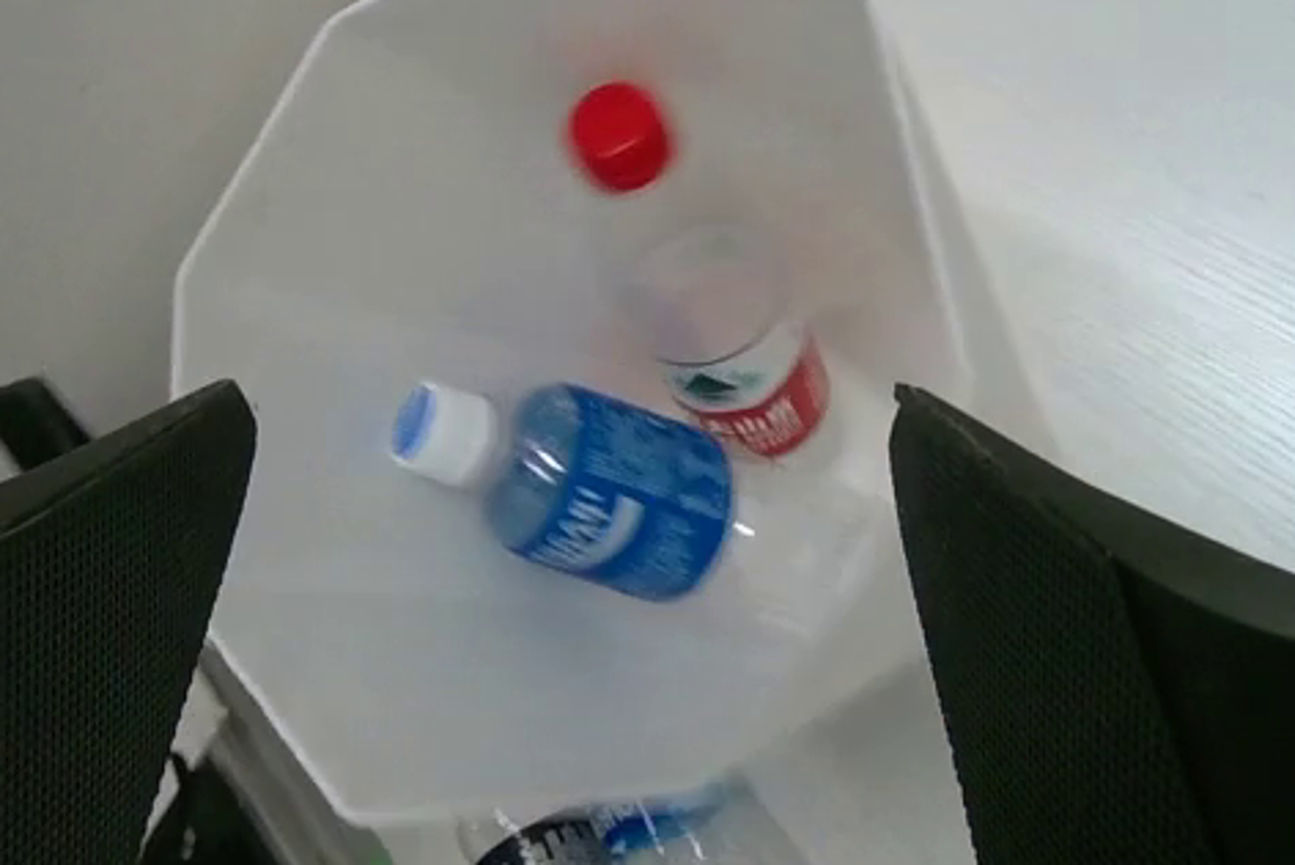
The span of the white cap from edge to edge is 3.5 centimeters.
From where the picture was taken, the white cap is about 35.5 centimeters away.
